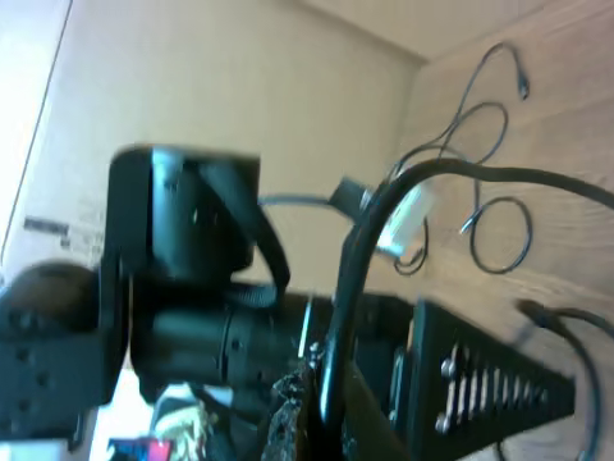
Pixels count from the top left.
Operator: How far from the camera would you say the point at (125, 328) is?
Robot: 20.7 cm
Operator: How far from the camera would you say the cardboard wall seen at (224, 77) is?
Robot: 81.0 cm
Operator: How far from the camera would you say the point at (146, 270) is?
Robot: 20.2 cm
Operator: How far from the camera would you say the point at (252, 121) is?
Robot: 83.4 cm
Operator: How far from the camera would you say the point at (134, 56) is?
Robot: 76.9 cm
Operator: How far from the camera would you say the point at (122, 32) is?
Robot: 75.9 cm
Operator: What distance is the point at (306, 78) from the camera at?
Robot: 85.0 cm
